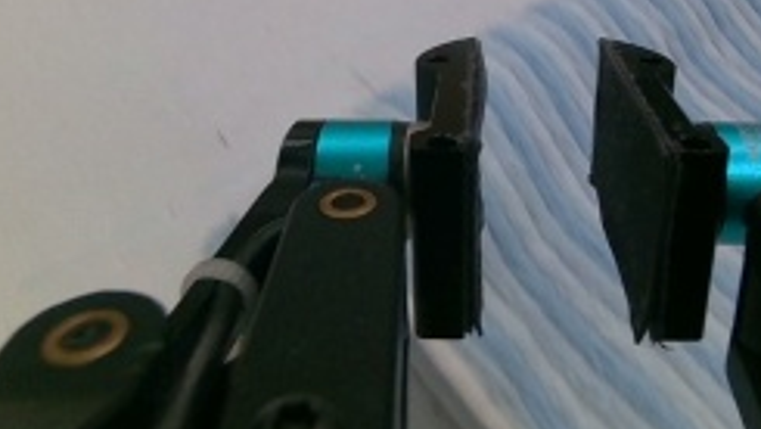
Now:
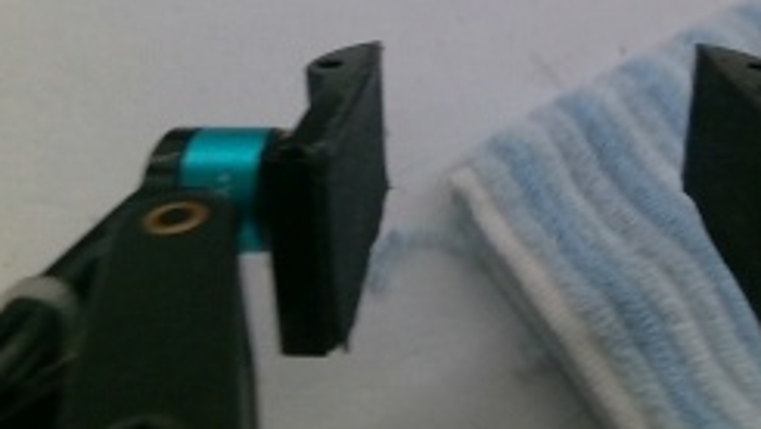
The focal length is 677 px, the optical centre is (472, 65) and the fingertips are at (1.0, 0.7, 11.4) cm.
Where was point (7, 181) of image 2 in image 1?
out of view
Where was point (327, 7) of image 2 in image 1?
[180, 51]
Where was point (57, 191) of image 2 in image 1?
out of view
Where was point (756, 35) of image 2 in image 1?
[554, 29]
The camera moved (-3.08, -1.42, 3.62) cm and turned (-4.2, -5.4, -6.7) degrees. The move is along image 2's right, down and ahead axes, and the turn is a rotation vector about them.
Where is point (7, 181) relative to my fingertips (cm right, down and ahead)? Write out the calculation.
In image 1: out of view, so can't triangulate
Depth ≈ 13.2 cm
Right of the camera = (x - centre x) · depth / focal length = (7 - 472) · 13.2 / 677 = -9.1 cm
Down from the camera = (y - centre y) · depth / focal length = (181 - 65) · 13.2 / 677 = 2.3 cm
Offset = (right, down, depth) - fingertips = (-9.1, 2.3, 13.2) - (1.0, 0.7, 11.4) = (-10.1, 1.6, 1.8) cm
Between the fingers? no
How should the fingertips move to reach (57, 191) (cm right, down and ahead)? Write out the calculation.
In image 1: out of view, so can't triangulate
Depth ≈ 13.3 cm
Right of the camera = (x - centre x) · depth / focal length = (57 - 472) · 13.3 / 677 = -8.2 cm
Down from the camera = (y - centre y) · depth / focal length = (191 - 65) · 13.3 / 677 = 2.5 cm
Offset = (right, down, depth) - fingertips = (-8.2, 2.5, 13.3) - (1.0, 0.7, 11.4) = (-9.2, 1.8, 1.9) cm
Between the fingers? no
